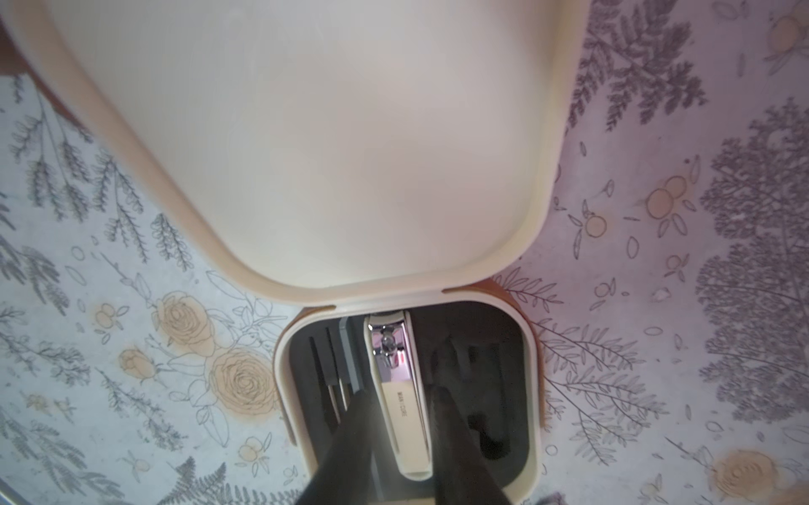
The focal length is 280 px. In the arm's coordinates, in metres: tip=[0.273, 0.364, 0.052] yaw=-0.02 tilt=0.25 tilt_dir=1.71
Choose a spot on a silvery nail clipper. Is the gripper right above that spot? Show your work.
Silvery nail clipper: at (396, 384)
Where the gripper would land: (403, 366)
Error right in the image ~ -0.004 m
Error up in the image ~ -0.008 m
Image right, in the arm's axes = (cos(yaw), sin(yaw)) = (cos(-0.02), sin(-0.02)) = (1.000, -0.020)
Image up, in the arm's axes = (-sin(yaw), cos(yaw)) = (0.020, 1.000)
Move = error right * image right + error up * image up = -0.004 * (1.000, -0.020) + (-0.008) * (0.020, 1.000) = (-0.004, -0.008) m
New position = tip + move = (0.273, 0.364) + (-0.004, -0.008) = (0.269, 0.356) m
Distance to move = sqrt((-0.004)**2 + (-0.008)**2) = 0.009 m
Lined up (within 0.02 m)? 0.009 < 0.02, so yes
